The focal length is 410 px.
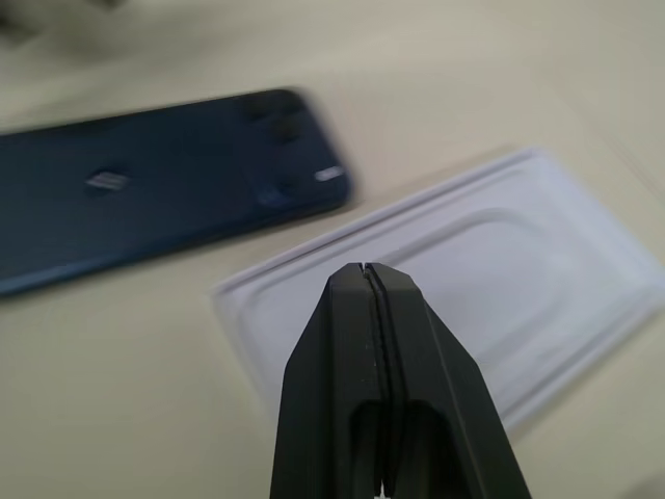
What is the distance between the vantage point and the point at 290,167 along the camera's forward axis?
0.183 meters

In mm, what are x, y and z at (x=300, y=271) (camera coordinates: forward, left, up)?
(160, 10, -9)

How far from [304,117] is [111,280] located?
114mm

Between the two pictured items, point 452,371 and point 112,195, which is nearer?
point 452,371

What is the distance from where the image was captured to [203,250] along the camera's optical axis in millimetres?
164

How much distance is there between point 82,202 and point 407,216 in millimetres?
135

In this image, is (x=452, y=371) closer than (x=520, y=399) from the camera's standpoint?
Yes

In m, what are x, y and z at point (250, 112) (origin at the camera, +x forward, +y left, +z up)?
(0.196, 0.037, 0.066)

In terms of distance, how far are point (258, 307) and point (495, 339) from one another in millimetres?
91

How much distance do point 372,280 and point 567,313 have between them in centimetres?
12.8

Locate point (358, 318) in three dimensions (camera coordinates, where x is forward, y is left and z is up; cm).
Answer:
(6.9, -0.5, -1.2)

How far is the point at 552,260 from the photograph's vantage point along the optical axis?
183 mm

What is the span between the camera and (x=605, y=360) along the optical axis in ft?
0.524

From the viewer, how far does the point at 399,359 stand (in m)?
0.062

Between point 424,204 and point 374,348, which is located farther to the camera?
point 424,204

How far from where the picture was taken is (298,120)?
7.84 inches

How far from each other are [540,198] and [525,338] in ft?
0.262

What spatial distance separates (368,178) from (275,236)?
0.178 feet

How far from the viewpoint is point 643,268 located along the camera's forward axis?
0.617 ft

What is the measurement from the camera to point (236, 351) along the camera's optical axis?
0.143 metres

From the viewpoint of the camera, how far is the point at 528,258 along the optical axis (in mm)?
181
